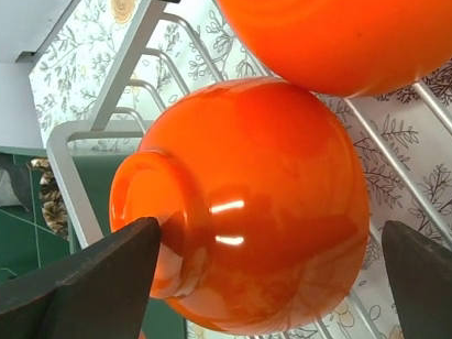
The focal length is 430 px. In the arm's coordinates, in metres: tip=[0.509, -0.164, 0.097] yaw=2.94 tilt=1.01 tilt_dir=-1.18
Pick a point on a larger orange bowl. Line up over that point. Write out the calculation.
Larger orange bowl: at (354, 1)
Going straight down, the gripper lands at: (270, 228)
Error right in the picture ≈ 0.037 m
Error up in the picture ≈ 0.067 m
Picture right, in the arm's axes = (cos(yaw), sin(yaw)) = (cos(2.94), sin(2.94)) = (-0.980, 0.200)
Picture up, in the arm's axes = (-sin(yaw), cos(yaw)) = (-0.200, -0.980)
Move = error right · picture right + error up · picture up = 0.037 · (-0.980, 0.200) + 0.067 · (-0.200, -0.980) = (-0.050, -0.058) m
New position = tip + move = (0.509, -0.164) + (-0.050, -0.058) = (0.459, -0.222) m
Distance to move = √((-0.050)² + (-0.058)²) = 0.077 m
Lined up to begin with (within 0.02 m)? 0.077 ≥ 0.02, so no
